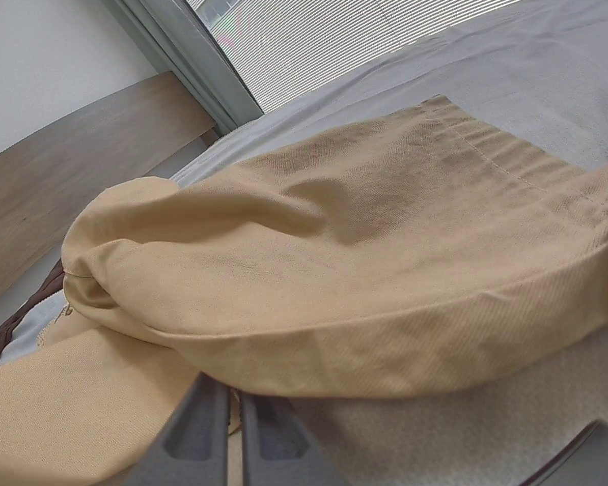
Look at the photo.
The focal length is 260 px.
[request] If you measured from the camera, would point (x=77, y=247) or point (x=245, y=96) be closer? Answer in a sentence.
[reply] Of the two, point (x=77, y=247) and point (x=245, y=96), the one nearest the camera is point (x=77, y=247).
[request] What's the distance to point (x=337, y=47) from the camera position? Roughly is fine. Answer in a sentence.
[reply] The distance from the camera to point (x=337, y=47) comes out to 90 cm.
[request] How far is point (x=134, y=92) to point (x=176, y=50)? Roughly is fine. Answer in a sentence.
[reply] The distance of point (x=134, y=92) from point (x=176, y=50) is about 29 cm.
